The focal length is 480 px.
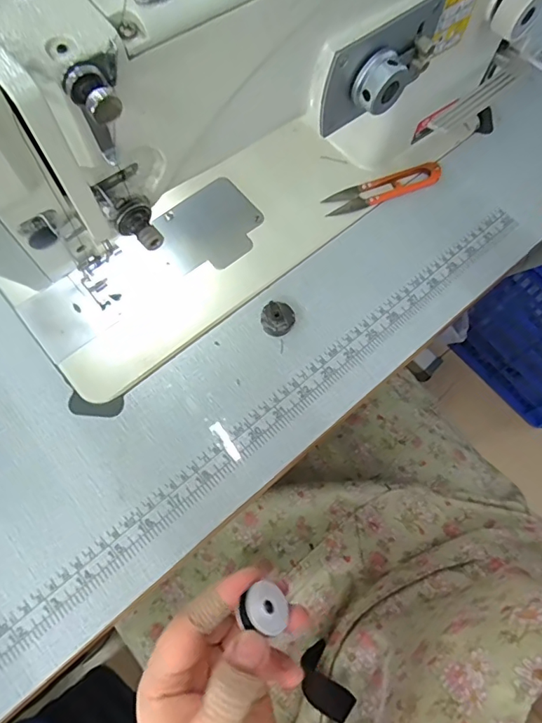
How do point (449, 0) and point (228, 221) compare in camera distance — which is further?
point (228, 221)

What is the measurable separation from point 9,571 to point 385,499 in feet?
1.127

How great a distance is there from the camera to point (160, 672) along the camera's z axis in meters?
0.244

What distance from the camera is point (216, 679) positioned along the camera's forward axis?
221mm

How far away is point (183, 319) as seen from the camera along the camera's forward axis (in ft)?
1.333

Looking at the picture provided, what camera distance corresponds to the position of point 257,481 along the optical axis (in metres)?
0.364

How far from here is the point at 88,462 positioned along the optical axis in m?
0.367

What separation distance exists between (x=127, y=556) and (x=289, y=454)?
135mm

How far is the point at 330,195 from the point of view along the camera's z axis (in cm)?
44.9

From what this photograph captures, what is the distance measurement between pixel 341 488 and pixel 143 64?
0.430 metres

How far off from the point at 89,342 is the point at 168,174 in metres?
0.169

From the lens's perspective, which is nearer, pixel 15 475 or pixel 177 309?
pixel 15 475

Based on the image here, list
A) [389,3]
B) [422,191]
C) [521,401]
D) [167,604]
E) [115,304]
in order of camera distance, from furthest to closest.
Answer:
[521,401] → [167,604] → [422,191] → [115,304] → [389,3]

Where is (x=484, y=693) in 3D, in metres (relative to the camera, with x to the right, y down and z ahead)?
(0.105, 0.163, 0.240)

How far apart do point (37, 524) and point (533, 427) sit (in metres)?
1.112

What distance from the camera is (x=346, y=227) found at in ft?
1.430

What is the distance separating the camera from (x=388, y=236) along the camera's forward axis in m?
0.439

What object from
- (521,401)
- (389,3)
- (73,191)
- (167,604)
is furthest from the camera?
(521,401)

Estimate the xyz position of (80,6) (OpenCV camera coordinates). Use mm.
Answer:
(-82, -152, 206)

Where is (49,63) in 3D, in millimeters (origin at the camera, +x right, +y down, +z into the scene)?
(-90, -122, 197)

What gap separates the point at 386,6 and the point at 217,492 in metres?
0.337

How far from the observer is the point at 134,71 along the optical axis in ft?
0.714

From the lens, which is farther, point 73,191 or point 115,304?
point 115,304
